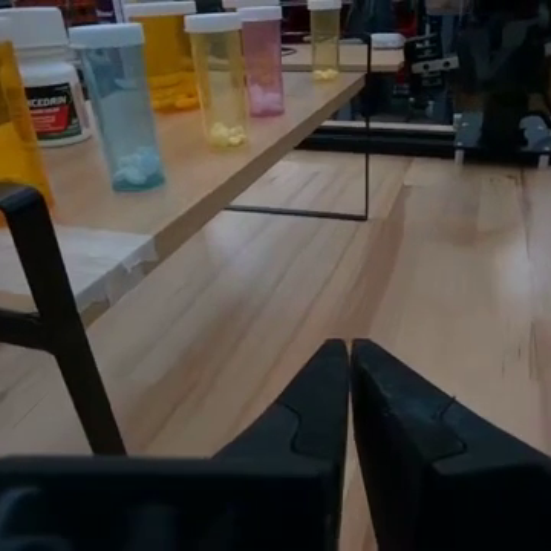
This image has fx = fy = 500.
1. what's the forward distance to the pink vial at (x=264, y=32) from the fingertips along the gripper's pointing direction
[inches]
9.0 in
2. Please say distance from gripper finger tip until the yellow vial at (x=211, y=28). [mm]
184 mm
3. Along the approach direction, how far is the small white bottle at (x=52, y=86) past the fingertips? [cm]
18.2 cm
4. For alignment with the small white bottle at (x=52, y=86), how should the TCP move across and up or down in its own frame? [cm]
left: 14.6 cm, up: 6.3 cm
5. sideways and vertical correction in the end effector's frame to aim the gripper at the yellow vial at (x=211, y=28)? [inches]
left: 2.2 in, up: 3.4 in
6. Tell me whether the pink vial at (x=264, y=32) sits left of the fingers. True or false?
true
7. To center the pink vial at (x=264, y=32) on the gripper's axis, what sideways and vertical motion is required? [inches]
left: 1.5 in, up: 3.7 in
